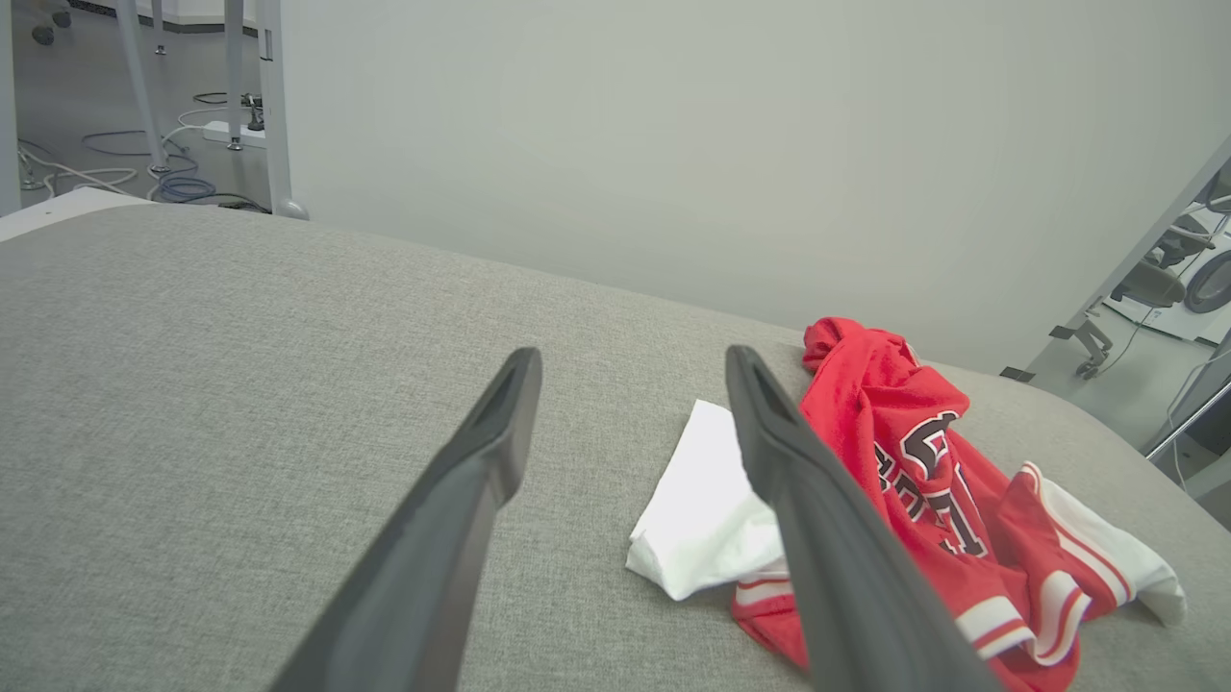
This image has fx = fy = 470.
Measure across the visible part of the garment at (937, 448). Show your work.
Physical size ≈ 24.4 cm
Edge pixels: (827, 319), (1082, 619)
Apparent size = √((1082 - 827)² + (619 - 319)²) = 394 px
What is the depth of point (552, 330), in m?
0.343
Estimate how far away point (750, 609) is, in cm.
19.7
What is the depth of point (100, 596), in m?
0.148
